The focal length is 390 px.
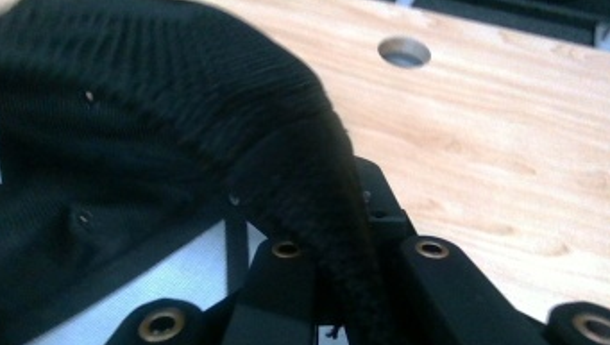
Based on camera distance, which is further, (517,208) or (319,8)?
(319,8)

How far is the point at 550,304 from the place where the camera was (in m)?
0.221

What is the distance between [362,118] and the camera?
0.312m

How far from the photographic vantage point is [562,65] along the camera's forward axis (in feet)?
1.196

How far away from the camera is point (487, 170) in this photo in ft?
0.923

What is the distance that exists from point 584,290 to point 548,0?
1.917 meters

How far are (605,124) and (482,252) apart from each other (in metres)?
0.177

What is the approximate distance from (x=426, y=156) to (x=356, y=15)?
0.657 ft

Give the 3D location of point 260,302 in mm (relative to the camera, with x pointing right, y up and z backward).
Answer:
(-7, -21, -62)

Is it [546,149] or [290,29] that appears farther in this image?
[290,29]

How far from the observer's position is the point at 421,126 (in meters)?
0.309

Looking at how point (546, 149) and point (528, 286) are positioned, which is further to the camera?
point (546, 149)

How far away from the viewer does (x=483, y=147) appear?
0.970 ft

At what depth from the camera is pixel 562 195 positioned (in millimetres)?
269

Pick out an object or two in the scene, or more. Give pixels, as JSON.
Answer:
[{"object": "cap", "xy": [142, 136]}]

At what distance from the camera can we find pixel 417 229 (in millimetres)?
249

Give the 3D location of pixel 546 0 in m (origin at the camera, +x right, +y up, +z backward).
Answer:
(1.055, 0.751, -1.706)

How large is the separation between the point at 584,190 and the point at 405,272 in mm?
268
